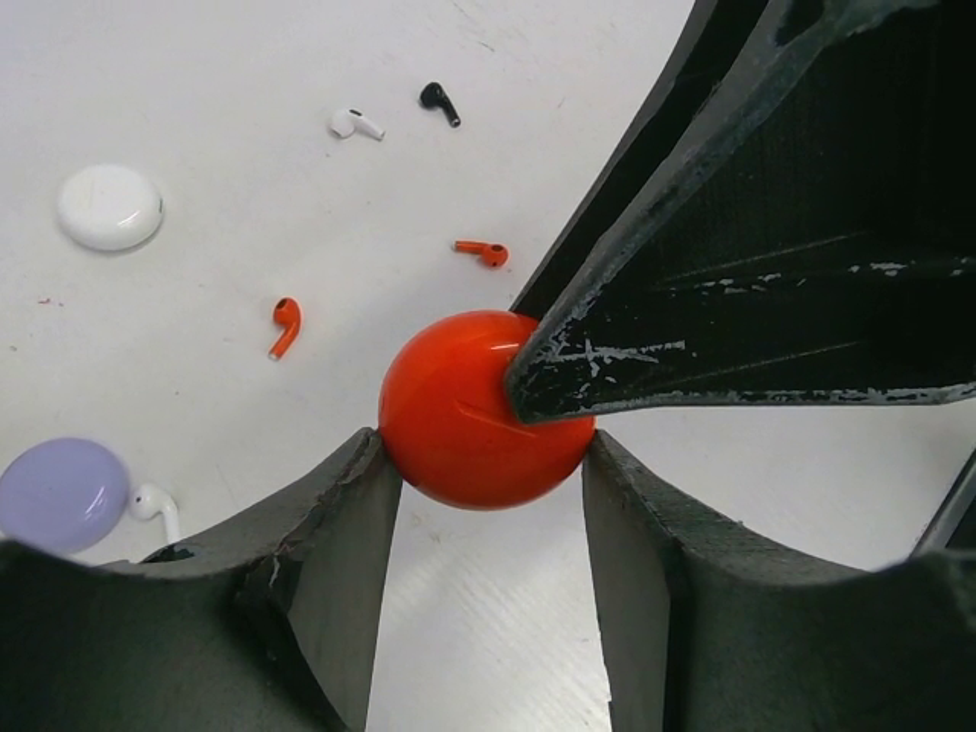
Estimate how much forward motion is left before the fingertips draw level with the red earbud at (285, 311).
About 13.7 centimeters.
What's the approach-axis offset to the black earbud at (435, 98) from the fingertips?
About 30.2 centimeters.
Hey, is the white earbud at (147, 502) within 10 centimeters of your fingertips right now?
Nope.
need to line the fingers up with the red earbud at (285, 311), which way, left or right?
Left.
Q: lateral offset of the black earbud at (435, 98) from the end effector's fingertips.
Left 3.9 centimeters.
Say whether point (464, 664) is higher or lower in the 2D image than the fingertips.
Lower.
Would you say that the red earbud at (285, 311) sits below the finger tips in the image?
Nope.
